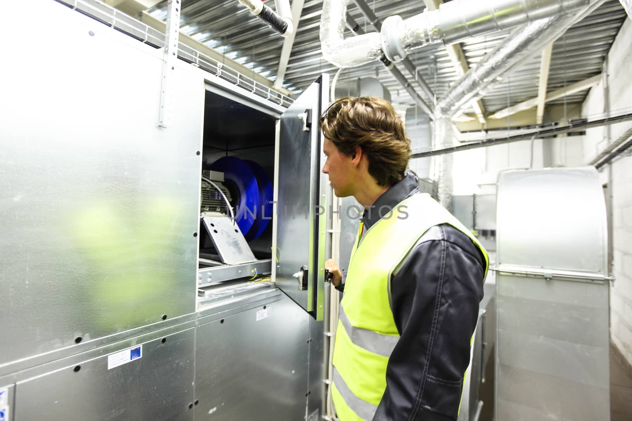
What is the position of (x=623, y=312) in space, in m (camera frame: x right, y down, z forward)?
(2.74, 0.91, 2.62)

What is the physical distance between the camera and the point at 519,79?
3.13 m

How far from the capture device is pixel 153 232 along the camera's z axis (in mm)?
818

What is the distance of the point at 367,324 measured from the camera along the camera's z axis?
0.63m

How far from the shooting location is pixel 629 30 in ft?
7.29

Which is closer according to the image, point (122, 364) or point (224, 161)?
point (122, 364)

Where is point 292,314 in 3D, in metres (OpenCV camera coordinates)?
(-0.11, 0.48, 1.35)

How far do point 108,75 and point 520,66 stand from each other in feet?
7.55

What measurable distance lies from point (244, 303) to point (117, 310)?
46cm

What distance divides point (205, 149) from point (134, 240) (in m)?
1.27

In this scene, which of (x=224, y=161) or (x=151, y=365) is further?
(x=224, y=161)

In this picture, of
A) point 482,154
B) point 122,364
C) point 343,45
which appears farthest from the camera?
point 482,154

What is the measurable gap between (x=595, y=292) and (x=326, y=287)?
1.45m

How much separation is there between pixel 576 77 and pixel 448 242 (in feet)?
13.8

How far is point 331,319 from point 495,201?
2.75m

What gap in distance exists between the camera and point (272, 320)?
1243mm

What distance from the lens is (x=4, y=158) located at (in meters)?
0.57

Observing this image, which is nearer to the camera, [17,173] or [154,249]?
[17,173]

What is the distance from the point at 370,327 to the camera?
2.05 feet

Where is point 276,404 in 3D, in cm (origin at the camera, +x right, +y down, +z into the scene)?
(-17, 84, 127)

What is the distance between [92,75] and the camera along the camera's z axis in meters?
0.70

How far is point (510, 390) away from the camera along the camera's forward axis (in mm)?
1753

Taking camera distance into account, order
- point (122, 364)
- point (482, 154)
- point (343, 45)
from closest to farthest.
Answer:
point (122, 364) → point (343, 45) → point (482, 154)
